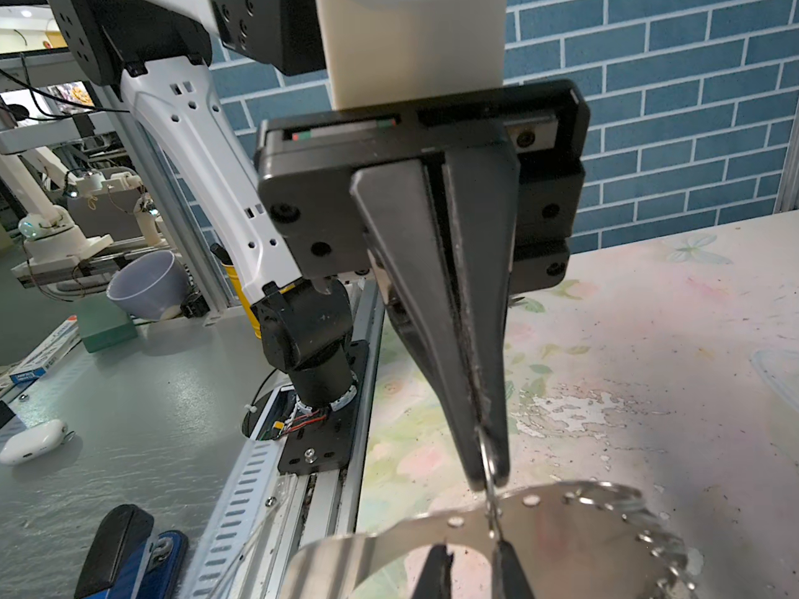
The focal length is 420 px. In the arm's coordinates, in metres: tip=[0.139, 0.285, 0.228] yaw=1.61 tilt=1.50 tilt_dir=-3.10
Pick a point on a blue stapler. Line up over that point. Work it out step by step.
Blue stapler: pixel (116, 592)
Going straight down, the gripper lands: below the picture
Error right in the picture ≈ -0.269 m
Error up in the picture ≈ 0.105 m
Picture right, in the arm's axes = (cos(yaw), sin(yaw)) = (cos(1.61), sin(1.61)) = (-0.039, 0.999)
Picture up, in the arm's axes = (-sin(yaw), cos(yaw)) = (-0.999, -0.039)
Move = error right × picture right + error up × picture up = -0.269 × (-0.039, 0.999) + 0.105 × (-0.999, -0.039) = (-0.094, -0.273) m
Target = tip + move = (0.139, 0.285) + (-0.094, -0.273) = (0.045, 0.012) m
Length of the move = √((-0.094)² + (-0.273)²) = 0.289 m
Already lined up (within 0.02 m)? 0.289 ≥ 0.02, so no
